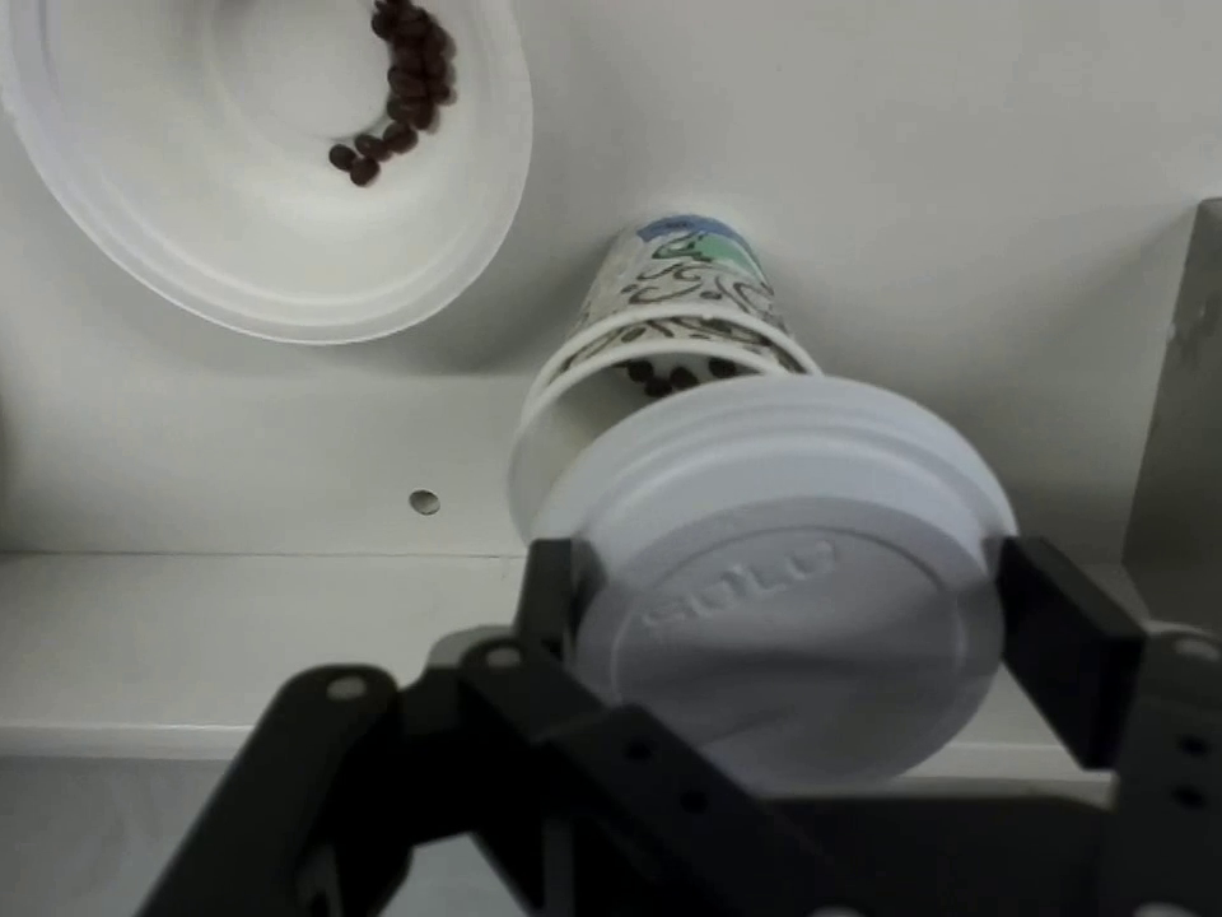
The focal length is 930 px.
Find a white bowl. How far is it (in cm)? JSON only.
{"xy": [269, 254], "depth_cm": 31.8}
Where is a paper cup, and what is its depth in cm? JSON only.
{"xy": [675, 275], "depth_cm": 25.9}
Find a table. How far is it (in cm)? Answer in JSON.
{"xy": [941, 103], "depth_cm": 30.6}
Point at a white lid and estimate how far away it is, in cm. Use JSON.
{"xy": [788, 611], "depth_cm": 14.5}
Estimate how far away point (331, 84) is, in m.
0.313
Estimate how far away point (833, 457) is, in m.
0.138
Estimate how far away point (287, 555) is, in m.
0.444
